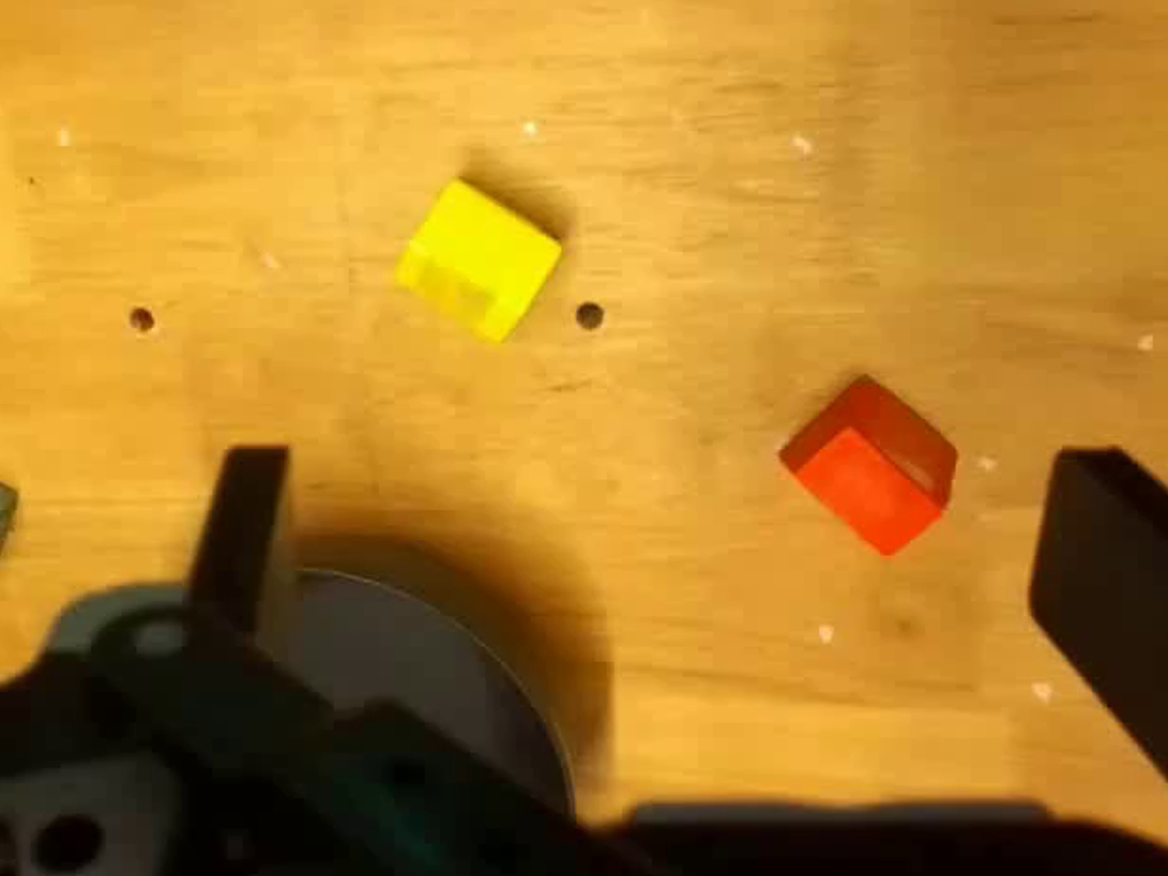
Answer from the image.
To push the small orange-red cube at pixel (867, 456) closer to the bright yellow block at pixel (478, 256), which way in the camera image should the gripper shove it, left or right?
left
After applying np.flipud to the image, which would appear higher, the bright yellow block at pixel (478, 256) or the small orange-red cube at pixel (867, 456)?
the small orange-red cube
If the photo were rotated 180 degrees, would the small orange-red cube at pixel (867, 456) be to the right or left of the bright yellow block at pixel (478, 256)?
left
